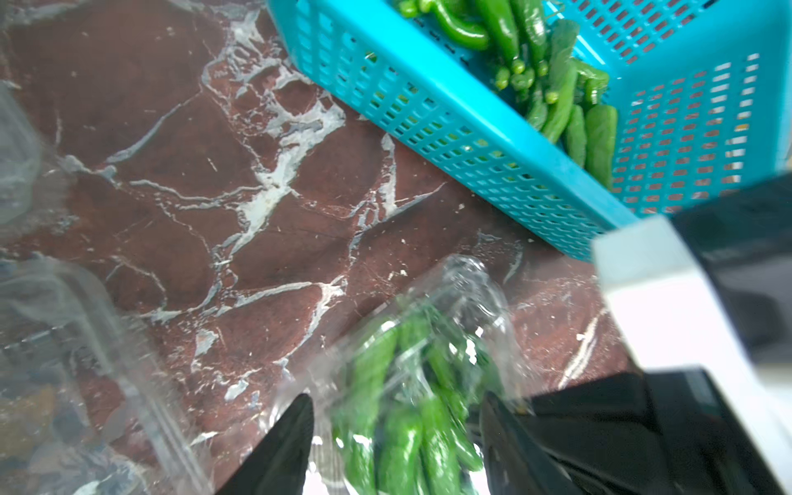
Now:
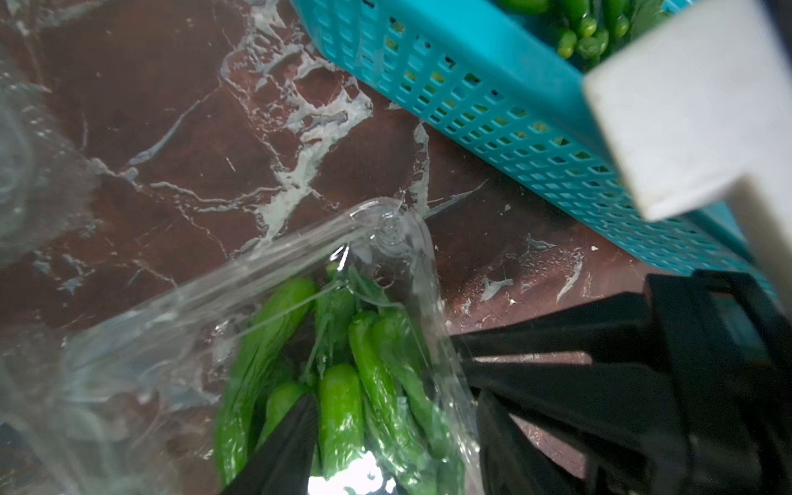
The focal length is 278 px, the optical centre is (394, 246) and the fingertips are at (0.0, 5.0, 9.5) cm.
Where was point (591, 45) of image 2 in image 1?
[521, 80]
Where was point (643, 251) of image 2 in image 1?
[564, 244]
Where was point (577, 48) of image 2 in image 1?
[510, 81]
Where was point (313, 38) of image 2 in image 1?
[291, 55]
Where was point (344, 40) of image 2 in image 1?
[322, 61]
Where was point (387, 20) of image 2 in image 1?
[363, 52]
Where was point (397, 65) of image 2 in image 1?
[368, 86]
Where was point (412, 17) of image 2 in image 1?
[386, 54]
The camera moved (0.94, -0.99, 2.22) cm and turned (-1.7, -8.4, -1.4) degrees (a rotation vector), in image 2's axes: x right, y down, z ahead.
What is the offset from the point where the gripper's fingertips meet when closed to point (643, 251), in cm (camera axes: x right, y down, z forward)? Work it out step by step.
Match in image 1: (564, 244)
Lens distortion: small, but non-square pixels can throw off triangulation
Depth by eye ≈ 18.6 cm
Right of the camera = (x - centre x) · depth / focal length = (643 - 394) · 18.6 / 278 = 16.7 cm
Down from the camera = (y - centre y) · depth / focal length = (251 - 246) · 18.6 / 278 = 0.3 cm
Offset = (right, down, depth) - fingertips = (16.7, 0.3, 18.6) - (0.0, 5.0, 9.5) = (16.7, -4.7, 9.1) cm
Between the fingers? no
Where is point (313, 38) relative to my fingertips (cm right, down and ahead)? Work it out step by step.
Match in image 1: (291, 55)
Lens distortion: small
Corrected for the turn = (291, 55) rotated by (1.7, 8.4, 1.4) degrees = (338, 49)
Shift in x = 338 - 313 = 25 px
Pixels from centre = 338 - 394 = -56 px
Depth = (focal length · move right - pixels from centre · move ahead) / shift = (278 · 0.94 - (-56) · 2.22) / 25 = (261.32 - (-124.32)) / 25 = 385.64 / 25 = 15.4 cm
Right of the camera ≈ -4.5 cm
Down from the camera ≈ -10.8 cm
Offset = (right, down, depth) - fingertips = (-4.5, -10.8, 15.4) - (0.0, 5.0, 9.5) = (-4.5, -15.8, 5.9) cm
Between the fingers? no
